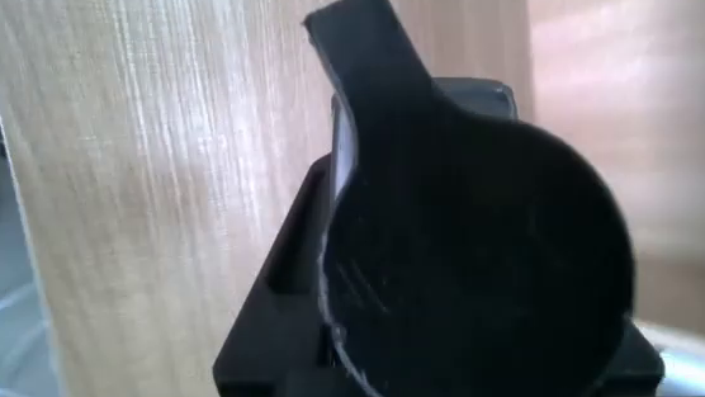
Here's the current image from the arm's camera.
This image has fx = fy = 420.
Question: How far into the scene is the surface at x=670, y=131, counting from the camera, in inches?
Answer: 13.5 in.

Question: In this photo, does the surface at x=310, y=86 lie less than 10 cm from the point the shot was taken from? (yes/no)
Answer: No.

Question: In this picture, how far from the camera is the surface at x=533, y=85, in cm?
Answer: 45.0 cm.

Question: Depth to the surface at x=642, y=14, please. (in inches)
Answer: 13.9 in.

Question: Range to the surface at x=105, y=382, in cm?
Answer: 25.5 cm.

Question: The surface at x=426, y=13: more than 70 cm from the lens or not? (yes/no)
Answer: No.

